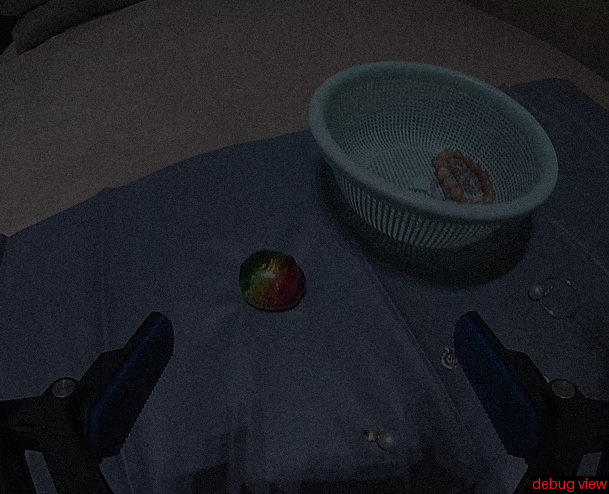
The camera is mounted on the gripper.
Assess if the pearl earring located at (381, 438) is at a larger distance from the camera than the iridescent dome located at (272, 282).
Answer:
no
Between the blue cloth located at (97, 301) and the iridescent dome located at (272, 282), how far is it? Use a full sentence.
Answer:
The Euclidean distance from the iridescent dome located at (272, 282) to the blue cloth located at (97, 301) measures 14.3 cm.
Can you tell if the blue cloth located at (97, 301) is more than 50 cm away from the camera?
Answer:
no
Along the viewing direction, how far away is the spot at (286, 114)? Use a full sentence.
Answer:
Relative to the camera, the spot at (286, 114) sits at a depth of 36.9 cm.
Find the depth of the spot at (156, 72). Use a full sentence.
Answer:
The z-distance from the camera to the spot at (156, 72) is 46.1 cm.
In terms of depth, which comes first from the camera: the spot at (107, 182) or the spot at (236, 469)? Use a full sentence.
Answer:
Depth-wise, of the spot at (107, 182) and the spot at (236, 469), the nearer is the spot at (236, 469).
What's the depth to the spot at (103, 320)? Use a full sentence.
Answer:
The photo places the spot at (103, 320) at a depth of 23.0 cm.
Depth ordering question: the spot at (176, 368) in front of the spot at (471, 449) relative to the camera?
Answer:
no
